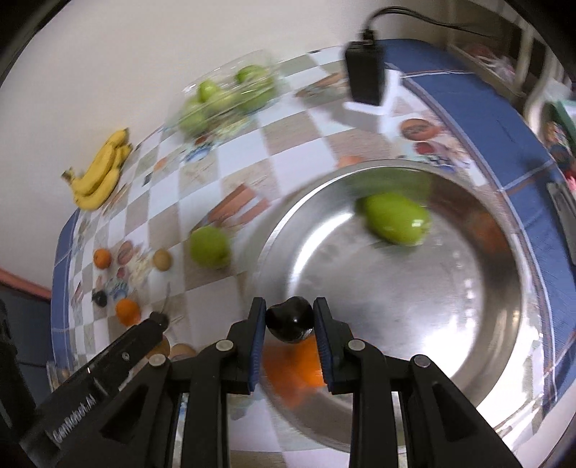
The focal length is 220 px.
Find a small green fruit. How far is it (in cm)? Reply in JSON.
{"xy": [211, 251], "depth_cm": 19.1}
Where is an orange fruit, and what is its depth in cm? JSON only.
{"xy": [126, 309], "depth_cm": 21.5}
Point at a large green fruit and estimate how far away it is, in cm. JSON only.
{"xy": [395, 218], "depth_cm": 15.1}
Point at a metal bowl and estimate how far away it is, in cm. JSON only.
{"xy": [445, 298], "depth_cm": 14.7}
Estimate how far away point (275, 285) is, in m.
0.178
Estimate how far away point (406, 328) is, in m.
0.151
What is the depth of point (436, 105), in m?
0.199
